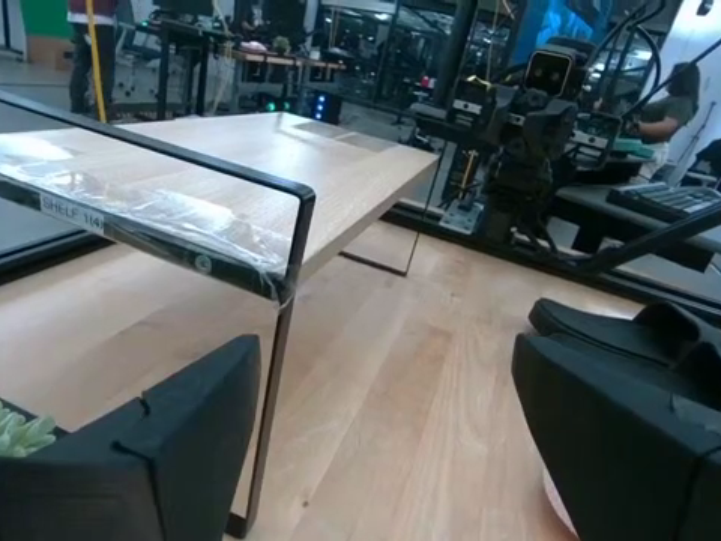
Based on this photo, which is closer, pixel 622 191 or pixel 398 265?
pixel 398 265

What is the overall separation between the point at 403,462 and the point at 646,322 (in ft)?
1.189

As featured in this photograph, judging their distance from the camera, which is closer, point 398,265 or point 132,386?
point 132,386

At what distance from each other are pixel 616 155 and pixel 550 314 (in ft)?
2.926

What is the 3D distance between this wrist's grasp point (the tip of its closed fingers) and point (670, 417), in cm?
5.5

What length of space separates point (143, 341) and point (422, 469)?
22.4cm

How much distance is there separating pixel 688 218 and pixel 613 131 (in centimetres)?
23.1

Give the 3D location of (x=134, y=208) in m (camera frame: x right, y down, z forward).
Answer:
(-0.099, -0.027, 0.210)

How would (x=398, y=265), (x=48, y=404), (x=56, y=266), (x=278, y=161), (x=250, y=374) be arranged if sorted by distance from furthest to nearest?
(x=398, y=265), (x=56, y=266), (x=278, y=161), (x=48, y=404), (x=250, y=374)

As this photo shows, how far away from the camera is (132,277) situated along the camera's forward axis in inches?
17.56

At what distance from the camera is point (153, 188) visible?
0.239 meters

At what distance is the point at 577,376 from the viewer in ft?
0.274

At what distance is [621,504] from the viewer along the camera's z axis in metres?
0.074

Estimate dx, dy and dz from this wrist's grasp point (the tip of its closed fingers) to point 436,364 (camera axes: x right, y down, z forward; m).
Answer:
(0.059, 0.063, 0.322)

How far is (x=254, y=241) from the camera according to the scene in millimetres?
206

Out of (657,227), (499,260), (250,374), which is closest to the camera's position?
(250,374)

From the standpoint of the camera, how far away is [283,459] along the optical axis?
0.291 meters

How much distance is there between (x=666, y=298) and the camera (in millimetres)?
702

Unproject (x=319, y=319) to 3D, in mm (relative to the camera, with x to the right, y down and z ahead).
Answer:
(-40, 46, 460)

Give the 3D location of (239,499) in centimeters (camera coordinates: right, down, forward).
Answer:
(-6.5, 12.3, 25.6)

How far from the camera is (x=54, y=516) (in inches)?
1.62

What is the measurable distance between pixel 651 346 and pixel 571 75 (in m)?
0.298

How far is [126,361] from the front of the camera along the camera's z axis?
1.110ft

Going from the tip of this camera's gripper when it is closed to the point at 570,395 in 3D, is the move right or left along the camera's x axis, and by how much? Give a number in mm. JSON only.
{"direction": "right", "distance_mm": 30}

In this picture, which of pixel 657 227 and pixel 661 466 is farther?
pixel 657 227

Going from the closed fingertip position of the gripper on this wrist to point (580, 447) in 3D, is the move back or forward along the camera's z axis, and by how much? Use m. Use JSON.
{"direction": "back", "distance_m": 0.026}

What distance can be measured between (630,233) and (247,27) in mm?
4434
